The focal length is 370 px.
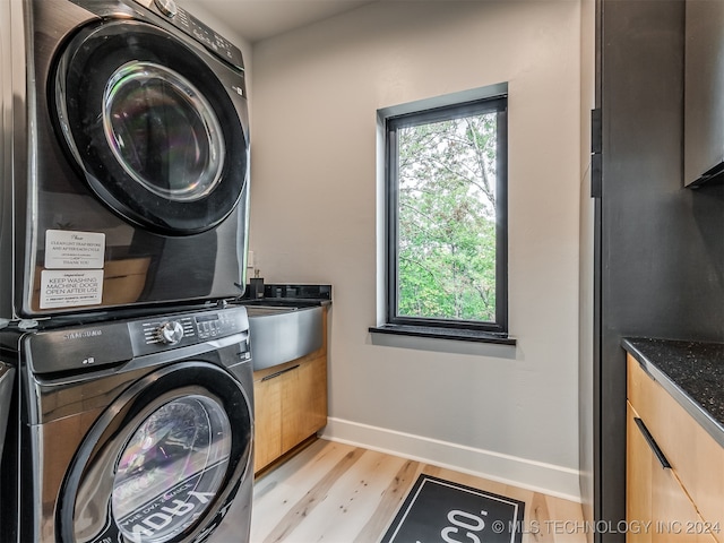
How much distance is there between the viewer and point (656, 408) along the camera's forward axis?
2.93 ft

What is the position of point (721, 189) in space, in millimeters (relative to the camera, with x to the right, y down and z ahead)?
(1078, -246, 1117)

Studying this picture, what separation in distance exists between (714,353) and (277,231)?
2198 mm

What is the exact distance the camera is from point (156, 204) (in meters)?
0.97

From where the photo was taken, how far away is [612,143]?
1.21 meters

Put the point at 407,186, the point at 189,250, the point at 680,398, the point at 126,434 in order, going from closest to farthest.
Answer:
1. the point at 680,398
2. the point at 126,434
3. the point at 189,250
4. the point at 407,186

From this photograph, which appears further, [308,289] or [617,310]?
[308,289]

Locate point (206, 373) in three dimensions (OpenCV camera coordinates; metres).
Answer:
(-0.45, 0.30, 1.08)

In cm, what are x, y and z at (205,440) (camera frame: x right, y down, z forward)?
(-49, 53, 116)

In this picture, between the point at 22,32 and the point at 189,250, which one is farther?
the point at 189,250

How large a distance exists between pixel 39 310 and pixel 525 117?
2.03m

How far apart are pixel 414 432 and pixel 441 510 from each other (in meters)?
0.50

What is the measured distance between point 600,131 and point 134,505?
5.83 ft

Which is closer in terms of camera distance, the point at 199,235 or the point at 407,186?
the point at 199,235

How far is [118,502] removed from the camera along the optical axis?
949 mm

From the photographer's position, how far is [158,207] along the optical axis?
0.97 m

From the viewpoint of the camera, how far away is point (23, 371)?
0.76 m

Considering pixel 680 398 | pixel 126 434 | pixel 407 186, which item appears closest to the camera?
pixel 680 398

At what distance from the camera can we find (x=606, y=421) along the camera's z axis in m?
1.20

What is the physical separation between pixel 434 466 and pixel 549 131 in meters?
1.83

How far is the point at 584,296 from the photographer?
1.59 m

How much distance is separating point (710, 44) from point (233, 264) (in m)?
1.50

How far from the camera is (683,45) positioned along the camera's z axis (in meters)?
1.15
